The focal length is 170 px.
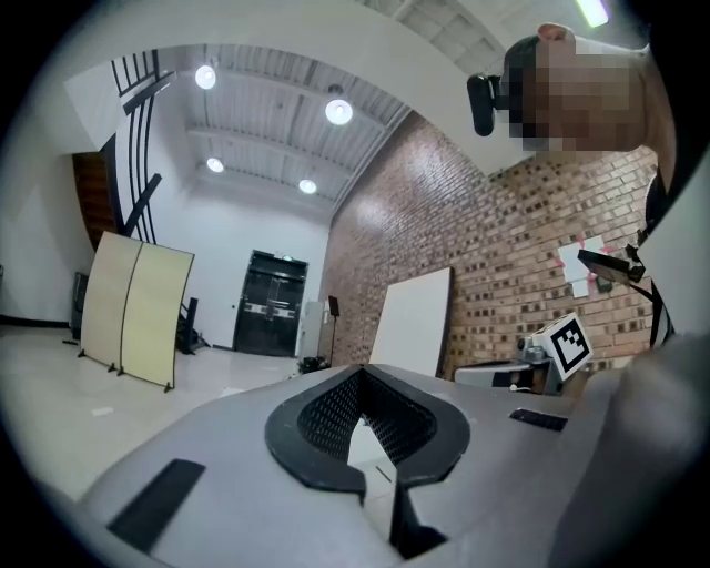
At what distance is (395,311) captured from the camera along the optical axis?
1.798 meters

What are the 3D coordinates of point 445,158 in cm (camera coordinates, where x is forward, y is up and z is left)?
(163.1, 151.8, -105.3)

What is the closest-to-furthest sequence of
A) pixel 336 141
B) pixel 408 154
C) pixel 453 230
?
1. pixel 453 230
2. pixel 408 154
3. pixel 336 141

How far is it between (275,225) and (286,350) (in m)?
4.277

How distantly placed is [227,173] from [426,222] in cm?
719.2

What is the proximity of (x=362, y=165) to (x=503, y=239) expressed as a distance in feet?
14.922

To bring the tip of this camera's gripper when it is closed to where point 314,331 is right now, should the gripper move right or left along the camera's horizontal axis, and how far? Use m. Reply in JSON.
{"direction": "left", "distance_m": 1.262}

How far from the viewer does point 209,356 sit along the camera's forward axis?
3.030m

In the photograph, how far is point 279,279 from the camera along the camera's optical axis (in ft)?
17.441

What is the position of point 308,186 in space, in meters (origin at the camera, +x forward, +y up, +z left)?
(4.722, 2.998, 1.551)

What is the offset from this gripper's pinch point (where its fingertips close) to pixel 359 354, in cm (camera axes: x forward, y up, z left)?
(239.6, -107.1, -1.3)

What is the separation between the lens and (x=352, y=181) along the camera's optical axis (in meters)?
4.858

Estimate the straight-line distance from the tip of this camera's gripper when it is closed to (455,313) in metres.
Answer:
1.430

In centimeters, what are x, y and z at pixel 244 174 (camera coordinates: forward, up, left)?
(498.3, 409.1, 430.9)

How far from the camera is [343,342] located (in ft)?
10.311

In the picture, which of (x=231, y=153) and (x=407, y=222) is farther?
(x=231, y=153)

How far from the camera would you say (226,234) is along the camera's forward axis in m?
4.557

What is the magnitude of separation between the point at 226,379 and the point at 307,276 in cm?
405.3

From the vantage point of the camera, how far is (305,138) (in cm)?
383.5

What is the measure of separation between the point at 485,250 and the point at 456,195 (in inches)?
27.57

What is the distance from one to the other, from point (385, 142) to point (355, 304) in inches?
153.41

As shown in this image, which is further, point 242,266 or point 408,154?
point 242,266

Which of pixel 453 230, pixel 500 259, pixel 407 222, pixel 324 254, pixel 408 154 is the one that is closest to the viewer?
pixel 500 259

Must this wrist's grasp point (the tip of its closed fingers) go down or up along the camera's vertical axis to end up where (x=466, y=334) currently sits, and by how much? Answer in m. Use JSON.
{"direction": "down", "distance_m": 0.351}

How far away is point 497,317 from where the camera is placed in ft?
3.155

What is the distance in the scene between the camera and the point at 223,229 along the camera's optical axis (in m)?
4.503

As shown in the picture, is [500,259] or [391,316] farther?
[391,316]
